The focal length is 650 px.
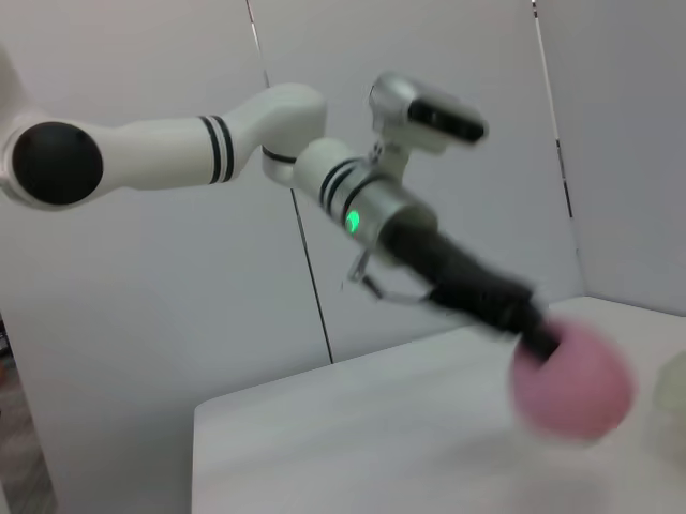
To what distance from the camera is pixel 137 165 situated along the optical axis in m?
0.50

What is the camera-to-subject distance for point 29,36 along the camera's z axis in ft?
2.68

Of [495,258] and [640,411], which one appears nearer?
[640,411]

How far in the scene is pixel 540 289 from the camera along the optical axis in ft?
3.29

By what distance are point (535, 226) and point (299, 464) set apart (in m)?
0.56

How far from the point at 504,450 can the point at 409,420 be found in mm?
130

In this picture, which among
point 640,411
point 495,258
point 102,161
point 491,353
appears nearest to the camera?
point 102,161

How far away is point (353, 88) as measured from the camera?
2.991 ft

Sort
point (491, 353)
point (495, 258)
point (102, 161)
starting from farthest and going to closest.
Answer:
1. point (495, 258)
2. point (491, 353)
3. point (102, 161)

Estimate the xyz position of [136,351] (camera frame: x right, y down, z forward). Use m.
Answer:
(-0.291, 0.127, 0.889)

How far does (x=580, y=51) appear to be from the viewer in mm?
881

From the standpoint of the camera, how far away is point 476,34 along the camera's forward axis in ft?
3.09

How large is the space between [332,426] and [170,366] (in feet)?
1.02

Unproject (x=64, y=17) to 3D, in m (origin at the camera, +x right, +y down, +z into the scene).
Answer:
(-0.359, -0.304, 0.825)

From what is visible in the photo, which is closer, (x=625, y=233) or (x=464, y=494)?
(x=464, y=494)

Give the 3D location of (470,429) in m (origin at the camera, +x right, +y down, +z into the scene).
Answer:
(0.112, 0.160, 0.609)

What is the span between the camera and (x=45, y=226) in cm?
84.7

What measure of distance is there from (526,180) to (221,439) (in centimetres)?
57.9

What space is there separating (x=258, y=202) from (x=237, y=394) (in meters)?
0.27

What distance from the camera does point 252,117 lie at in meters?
0.57

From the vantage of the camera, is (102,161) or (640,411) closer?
(102,161)

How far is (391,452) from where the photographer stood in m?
0.60

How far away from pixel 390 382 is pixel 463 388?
0.343 ft
